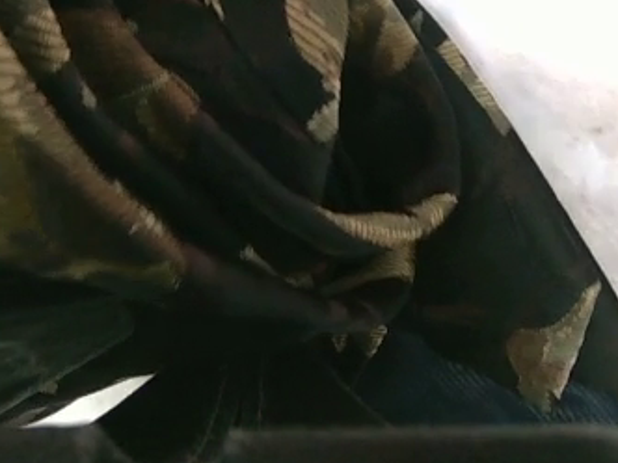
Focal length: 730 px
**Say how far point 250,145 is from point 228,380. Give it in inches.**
~1.5 inches

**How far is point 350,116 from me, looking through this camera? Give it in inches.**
~3.8 inches

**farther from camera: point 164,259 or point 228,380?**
point 228,380

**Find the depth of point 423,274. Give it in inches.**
~5.0 inches

